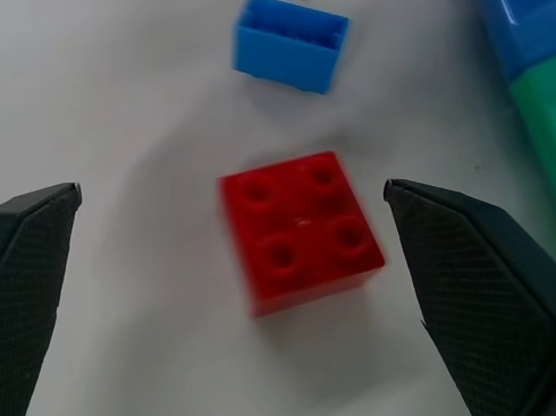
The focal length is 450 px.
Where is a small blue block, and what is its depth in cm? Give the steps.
Position in the image: (289, 43)
Edge pixels: (235, 30), (338, 57)
Apparent span = sqrt((338 - 235)^2 + (57 - 30)^2) = 106 px
Actual span: about 3.4 cm
Depth = focal length * actual span / apparent span = 450 * 3.4 / 106 = 14.4 cm
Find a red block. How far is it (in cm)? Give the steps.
Position in the image: (306, 247)
Edge pixels: (236, 248), (362, 212)
Apparent span = sqrt((362 - 236)^2 + (248 - 212)^2) = 131 px
Actual span: about 3.3 cm
Depth = focal length * actual span / apparent span = 450 * 3.3 / 131 = 11.3 cm
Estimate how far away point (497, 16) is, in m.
0.14
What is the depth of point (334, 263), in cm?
10.4
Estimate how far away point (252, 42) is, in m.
0.15
